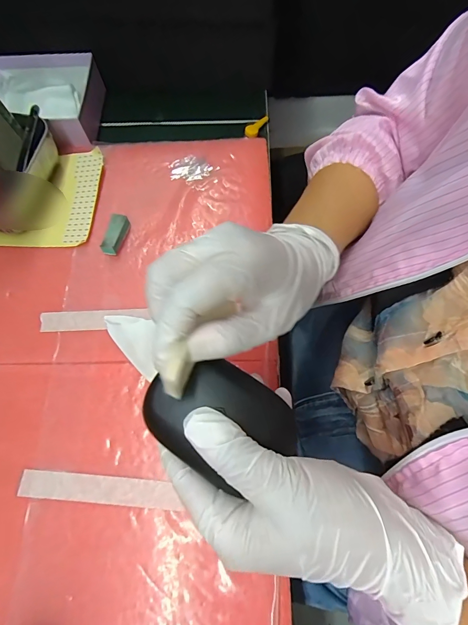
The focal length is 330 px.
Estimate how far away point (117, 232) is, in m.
0.32
